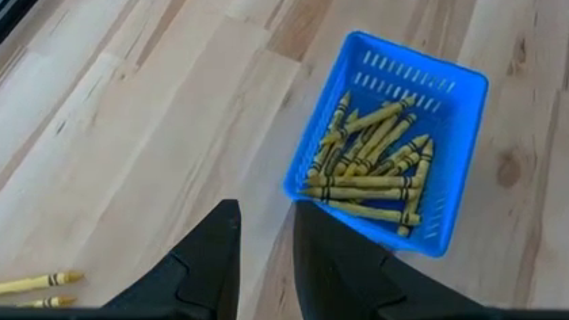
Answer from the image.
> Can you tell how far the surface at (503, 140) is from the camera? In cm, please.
approximately 40.3 cm
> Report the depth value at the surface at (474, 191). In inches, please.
approximately 15.0 in
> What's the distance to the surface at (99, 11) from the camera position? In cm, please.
approximately 42.0 cm
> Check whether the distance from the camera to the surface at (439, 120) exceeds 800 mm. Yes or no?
no
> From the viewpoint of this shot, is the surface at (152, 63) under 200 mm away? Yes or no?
no
